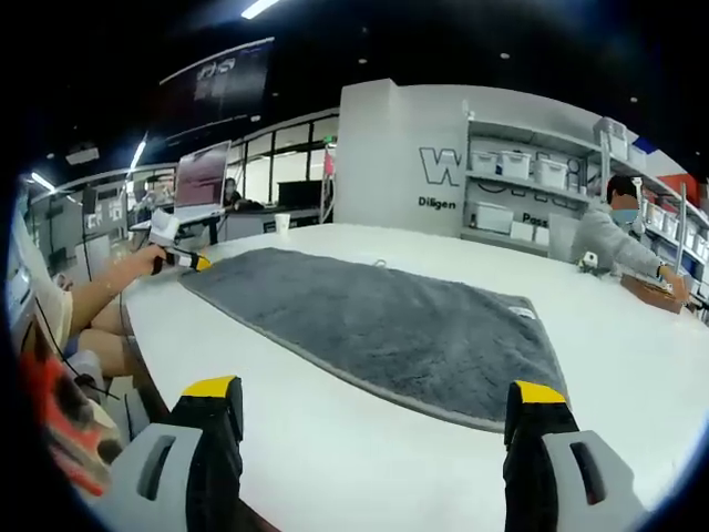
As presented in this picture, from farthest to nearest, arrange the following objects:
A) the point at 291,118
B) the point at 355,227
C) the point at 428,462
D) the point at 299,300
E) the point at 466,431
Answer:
the point at 291,118, the point at 355,227, the point at 299,300, the point at 466,431, the point at 428,462

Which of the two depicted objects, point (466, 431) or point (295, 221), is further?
point (295, 221)

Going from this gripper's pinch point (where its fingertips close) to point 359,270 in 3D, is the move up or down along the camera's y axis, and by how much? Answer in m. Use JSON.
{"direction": "up", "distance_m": 0.068}

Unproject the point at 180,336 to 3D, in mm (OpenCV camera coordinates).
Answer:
(-249, 79, 232)

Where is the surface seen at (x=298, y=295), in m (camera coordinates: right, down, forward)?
(-0.111, 0.030, 0.369)

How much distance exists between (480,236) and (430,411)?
225.3cm

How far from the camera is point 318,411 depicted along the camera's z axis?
170 millimetres

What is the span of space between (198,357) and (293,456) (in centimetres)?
16.5

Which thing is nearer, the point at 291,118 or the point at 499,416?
the point at 499,416

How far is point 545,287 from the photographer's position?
1.599 ft

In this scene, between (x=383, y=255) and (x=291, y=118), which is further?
(x=291, y=118)

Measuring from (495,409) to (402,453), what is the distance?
9.2 centimetres

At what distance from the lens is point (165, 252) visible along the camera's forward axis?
0.391 meters

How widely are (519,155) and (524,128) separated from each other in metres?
0.346

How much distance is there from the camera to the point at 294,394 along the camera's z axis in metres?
0.185

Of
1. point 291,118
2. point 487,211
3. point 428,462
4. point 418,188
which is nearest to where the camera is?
point 428,462

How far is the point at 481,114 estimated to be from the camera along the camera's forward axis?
2070 millimetres

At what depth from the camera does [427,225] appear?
109.28 inches

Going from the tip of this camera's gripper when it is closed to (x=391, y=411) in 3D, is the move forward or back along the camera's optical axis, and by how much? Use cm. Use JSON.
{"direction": "forward", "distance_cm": 4.6}

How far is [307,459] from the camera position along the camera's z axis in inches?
4.88

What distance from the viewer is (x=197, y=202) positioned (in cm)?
66.4

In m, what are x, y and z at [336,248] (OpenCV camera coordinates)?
(-0.097, -0.088, 0.730)

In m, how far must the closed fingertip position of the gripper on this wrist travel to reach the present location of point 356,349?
0.123

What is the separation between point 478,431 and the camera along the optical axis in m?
0.146

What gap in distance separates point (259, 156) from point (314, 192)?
213.8cm

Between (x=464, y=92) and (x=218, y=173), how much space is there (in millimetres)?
2931

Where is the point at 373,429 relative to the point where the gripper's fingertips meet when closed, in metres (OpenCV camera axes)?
(-0.006, 0.064, 0.028)
